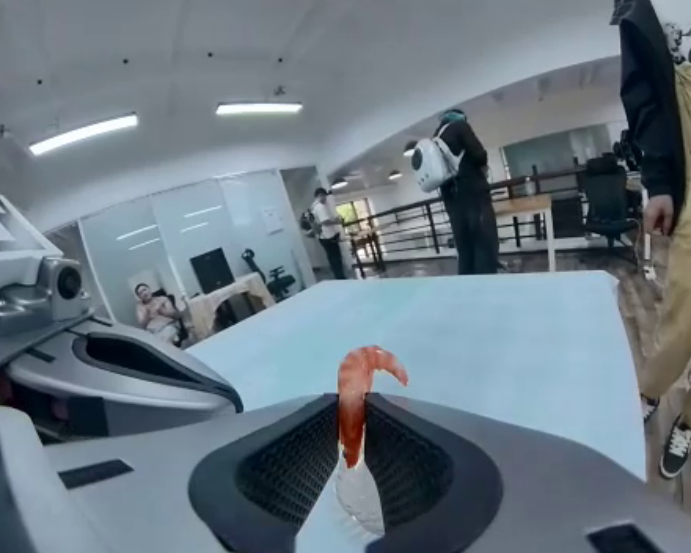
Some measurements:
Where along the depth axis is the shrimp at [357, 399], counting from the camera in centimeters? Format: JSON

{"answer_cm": 10.6}

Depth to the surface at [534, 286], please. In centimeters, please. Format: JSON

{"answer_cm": 49.3}

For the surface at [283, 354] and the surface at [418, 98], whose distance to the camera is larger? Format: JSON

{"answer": "surface at [418, 98]"}

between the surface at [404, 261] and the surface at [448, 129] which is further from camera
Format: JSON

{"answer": "surface at [404, 261]"}

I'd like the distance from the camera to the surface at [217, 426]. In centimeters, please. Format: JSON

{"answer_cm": 7.0}

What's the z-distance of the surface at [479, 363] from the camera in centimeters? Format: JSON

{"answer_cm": 34.4}

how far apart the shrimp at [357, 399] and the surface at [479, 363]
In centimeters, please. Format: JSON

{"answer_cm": 33.3}

